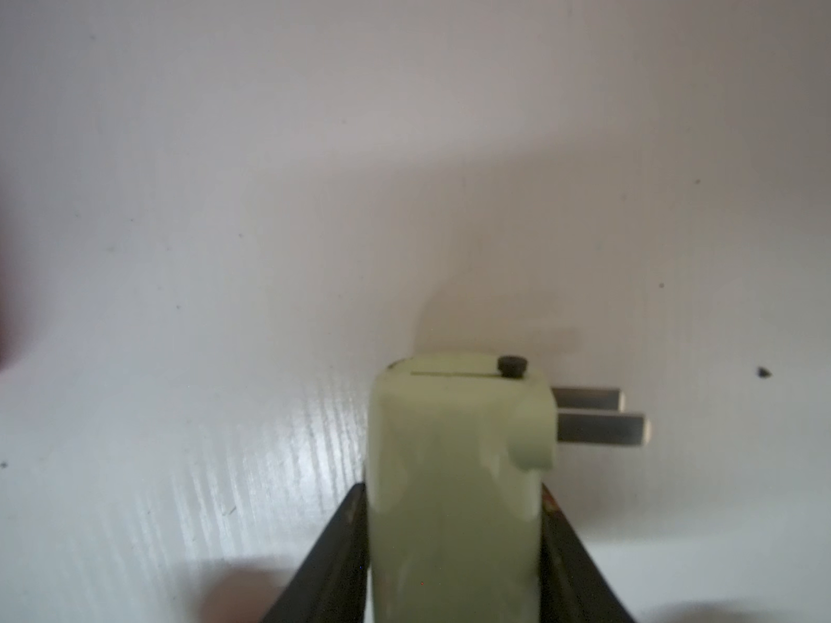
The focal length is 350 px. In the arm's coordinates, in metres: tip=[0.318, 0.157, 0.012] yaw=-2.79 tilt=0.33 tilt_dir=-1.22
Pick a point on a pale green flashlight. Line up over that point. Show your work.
Pale green flashlight: pixel (454, 488)
Spot straight below the gripper: (451, 508)
Offset right in the image ≈ 0.001 m
Offset up in the image ≈ 0.020 m
Image right, in the arm's axes = (cos(yaw), sin(yaw)) = (cos(-2.79), sin(-2.79)) = (-0.939, -0.344)
Image up, in the arm's axes = (-sin(yaw), cos(yaw)) = (0.344, -0.939)
Move = offset right × image right + offset up × image up = 0.001 × (-0.939, -0.344) + 0.020 × (0.344, -0.939) = (0.006, -0.019) m
Target = tip + move = (0.318, 0.157) + (0.006, -0.019) = (0.324, 0.138) m
Distance to move = √(0.006² + (-0.019)²) = 0.01992 m
Lined up to begin with (within 0.02 m)? 0.01992 < 0.02, so yes
